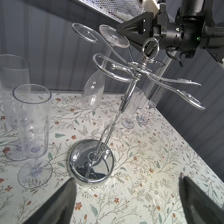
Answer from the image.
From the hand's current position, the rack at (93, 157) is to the left.
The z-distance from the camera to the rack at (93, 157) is 38.7 centimetres.
